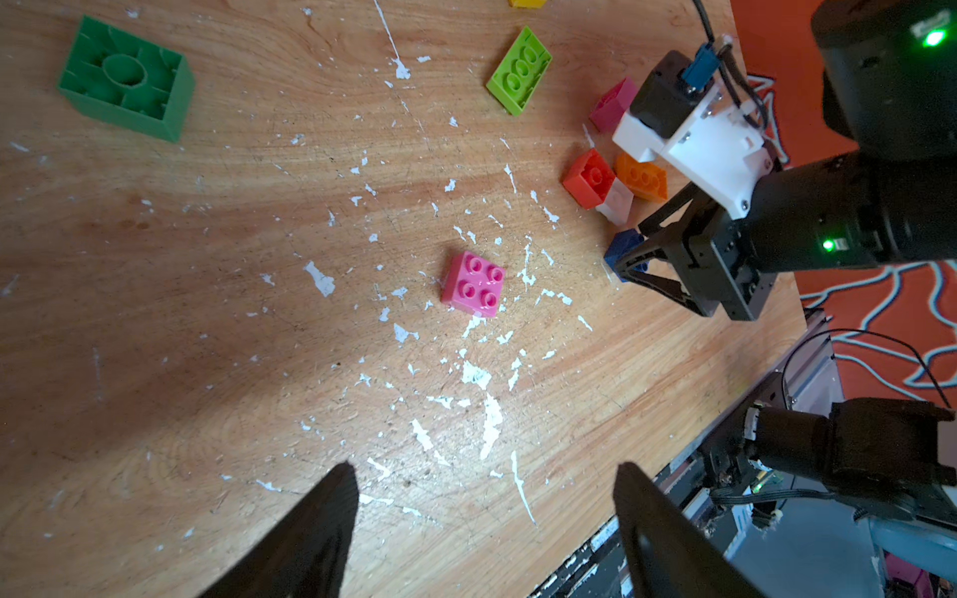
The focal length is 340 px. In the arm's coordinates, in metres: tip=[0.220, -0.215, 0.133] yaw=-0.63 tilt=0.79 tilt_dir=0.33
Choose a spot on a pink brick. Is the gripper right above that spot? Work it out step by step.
Pink brick: at (476, 279)
Where the gripper would land: (382, 410)
Error right in the picture: about 0.050 m
Error up in the picture: about 0.074 m
Picture right, in the arm's axes = (cos(yaw), sin(yaw)) = (cos(-0.63), sin(-0.63)) = (0.808, -0.589)
Picture up, in the arm's axes = (-sin(yaw), cos(yaw)) = (0.589, 0.808)
Move = error right * picture right + error up * picture up = 0.050 * (0.808, -0.589) + 0.074 * (0.589, 0.808) = (0.084, 0.030) m
New position = tip + move = (0.220, -0.215) + (0.084, 0.030) = (0.304, -0.185) m
Distance to move = sqrt(0.084^2 + 0.030^2) = 0.089 m
Lined up (within 0.02 m)? 0.089 >= 0.02, so no
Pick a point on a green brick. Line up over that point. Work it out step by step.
Green brick: at (127, 81)
Where the gripper would land: (382, 410)
Error right in the picture: about -0.119 m
Error up in the picture: about 0.139 m
Picture right, in the arm's axes = (cos(yaw), sin(yaw)) = (cos(-0.63), sin(-0.63)) = (0.808, -0.589)
Picture up, in the arm's axes = (-sin(yaw), cos(yaw)) = (0.589, 0.808)
Move = error right * picture right + error up * picture up = -0.119 * (0.808, -0.589) + 0.139 * (0.589, 0.808) = (-0.014, 0.182) m
New position = tip + move = (0.220, -0.215) + (-0.014, 0.182) = (0.206, -0.033) m
Distance to move = sqrt((-0.014)^2 + 0.182^2) = 0.183 m
Already lined up (within 0.02 m)? 0.183 >= 0.02, so no
